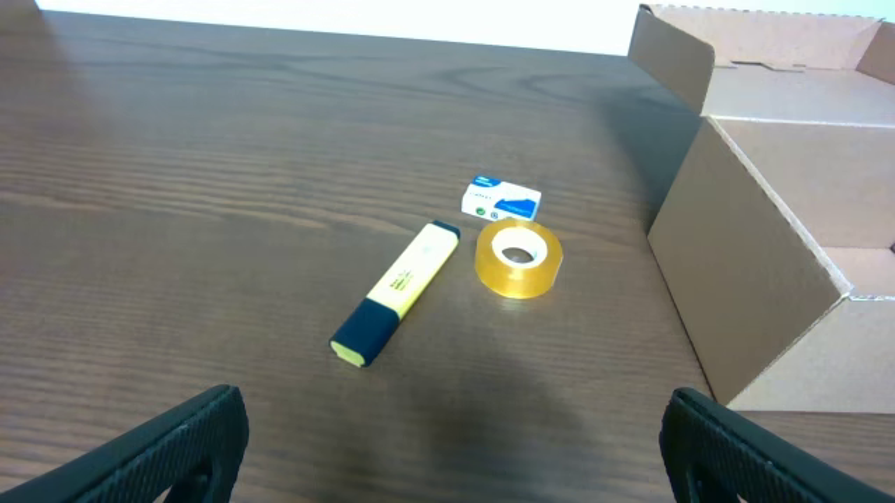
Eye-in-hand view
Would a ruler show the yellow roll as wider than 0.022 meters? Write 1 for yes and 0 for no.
1
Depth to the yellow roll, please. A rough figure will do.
That's 0.28 meters.
